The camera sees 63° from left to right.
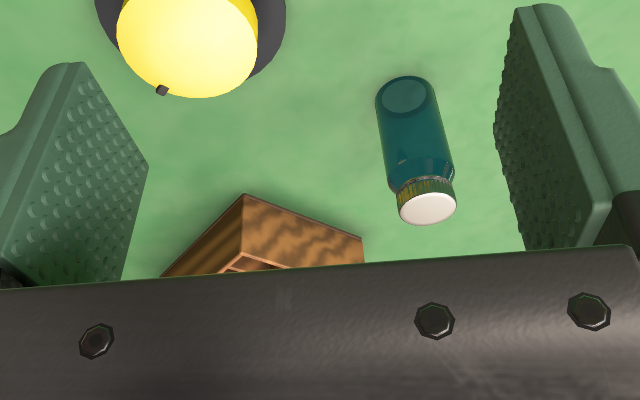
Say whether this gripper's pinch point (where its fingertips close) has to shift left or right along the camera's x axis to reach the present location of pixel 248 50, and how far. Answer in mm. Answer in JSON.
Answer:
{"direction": "left", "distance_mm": 48}

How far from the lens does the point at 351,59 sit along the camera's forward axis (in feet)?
1.485

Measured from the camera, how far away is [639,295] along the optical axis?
0.200 feet

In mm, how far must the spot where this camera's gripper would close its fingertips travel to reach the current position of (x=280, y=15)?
302

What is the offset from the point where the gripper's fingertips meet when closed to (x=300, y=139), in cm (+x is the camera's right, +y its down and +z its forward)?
(-1.6, -3.7, 40.2)

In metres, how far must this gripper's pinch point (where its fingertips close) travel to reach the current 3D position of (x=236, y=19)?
0.259

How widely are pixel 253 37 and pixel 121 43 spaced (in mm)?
95

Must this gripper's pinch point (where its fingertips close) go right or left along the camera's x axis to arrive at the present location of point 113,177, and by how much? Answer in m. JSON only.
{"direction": "left", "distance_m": 0.046}

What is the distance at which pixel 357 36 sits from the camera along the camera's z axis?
43.4 centimetres

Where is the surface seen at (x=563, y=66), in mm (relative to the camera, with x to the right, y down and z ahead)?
(44, -24, 95)

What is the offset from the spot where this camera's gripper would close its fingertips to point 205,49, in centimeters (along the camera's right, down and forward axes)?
(-7.7, -8.1, 23.8)

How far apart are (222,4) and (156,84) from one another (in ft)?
0.295

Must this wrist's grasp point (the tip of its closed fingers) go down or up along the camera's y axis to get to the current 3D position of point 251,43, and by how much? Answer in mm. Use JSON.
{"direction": "up", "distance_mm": 89}

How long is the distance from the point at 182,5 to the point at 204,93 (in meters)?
0.079

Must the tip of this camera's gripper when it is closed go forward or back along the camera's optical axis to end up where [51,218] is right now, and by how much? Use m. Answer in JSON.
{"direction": "back", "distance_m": 0.028}

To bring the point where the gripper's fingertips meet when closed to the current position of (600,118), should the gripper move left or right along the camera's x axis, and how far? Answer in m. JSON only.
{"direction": "right", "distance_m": 0.050}

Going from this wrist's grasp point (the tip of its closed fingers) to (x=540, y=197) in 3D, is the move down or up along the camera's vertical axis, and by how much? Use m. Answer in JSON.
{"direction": "down", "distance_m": 0.025}

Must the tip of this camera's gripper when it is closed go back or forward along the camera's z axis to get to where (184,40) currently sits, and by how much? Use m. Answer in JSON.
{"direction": "forward", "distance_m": 0.232}

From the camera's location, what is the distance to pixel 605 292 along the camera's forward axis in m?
0.062

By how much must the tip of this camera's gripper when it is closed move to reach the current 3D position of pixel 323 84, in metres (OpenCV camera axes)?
(0.007, -0.080, 0.345)
